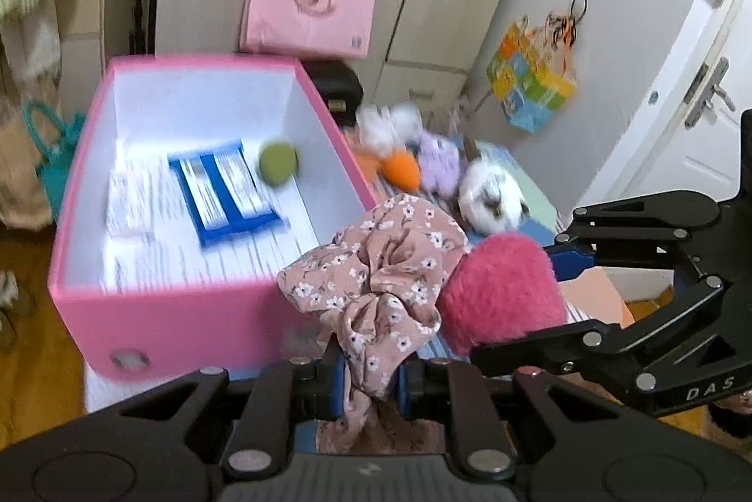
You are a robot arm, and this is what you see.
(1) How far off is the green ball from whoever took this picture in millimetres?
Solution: 403
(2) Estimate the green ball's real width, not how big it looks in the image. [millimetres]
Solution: 43
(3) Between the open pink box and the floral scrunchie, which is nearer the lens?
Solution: floral scrunchie
